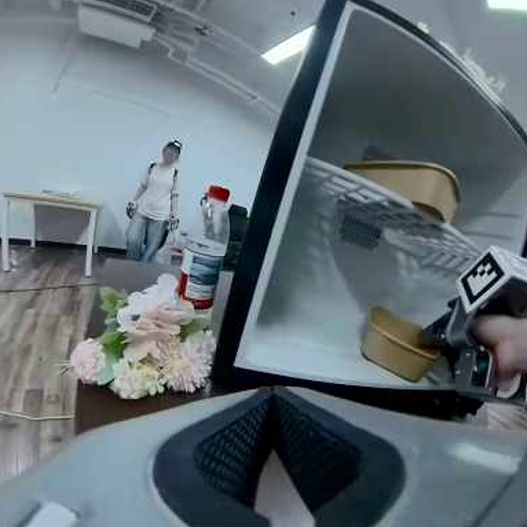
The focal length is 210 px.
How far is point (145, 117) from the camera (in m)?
2.067
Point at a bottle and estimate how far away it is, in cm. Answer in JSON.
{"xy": [207, 238], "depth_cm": 29.4}
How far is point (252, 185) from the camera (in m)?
3.203
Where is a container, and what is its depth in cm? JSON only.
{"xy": [403, 355], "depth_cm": 25.0}
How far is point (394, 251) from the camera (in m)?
0.414
